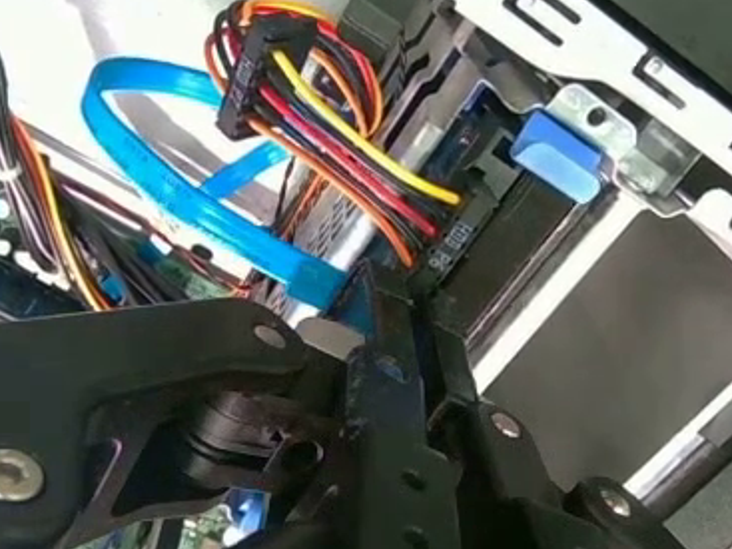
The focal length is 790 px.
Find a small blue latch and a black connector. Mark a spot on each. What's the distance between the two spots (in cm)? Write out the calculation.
Small blue latch: at (551, 150), depth ≈ 14.0 cm
Black connector: at (294, 34), depth ≈ 15.1 cm
Difference in the image plane ≈ 5.3 cm
Depth difference = 15.1 − 14.0 = 1.1 cm
Straight-line distance = √(difference in the image plane² + depth difference²) = √(5.3² + 1.1²) = 5.4 cm
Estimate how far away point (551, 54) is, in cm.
12.6
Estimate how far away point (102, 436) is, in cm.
9.0
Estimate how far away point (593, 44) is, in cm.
12.5
